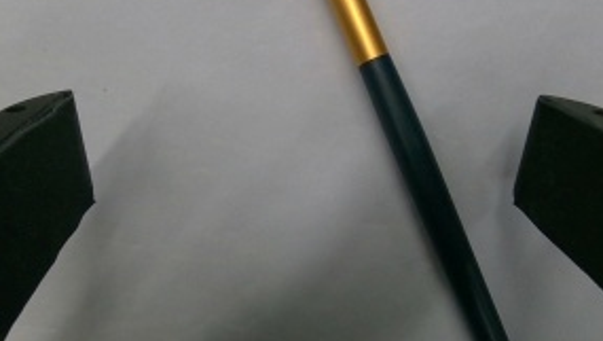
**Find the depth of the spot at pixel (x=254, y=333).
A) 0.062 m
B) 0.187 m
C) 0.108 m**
C)

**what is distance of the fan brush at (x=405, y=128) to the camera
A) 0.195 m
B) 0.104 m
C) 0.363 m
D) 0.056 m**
B)

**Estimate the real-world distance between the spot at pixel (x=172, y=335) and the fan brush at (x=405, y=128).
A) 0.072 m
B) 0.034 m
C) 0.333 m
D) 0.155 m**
A)

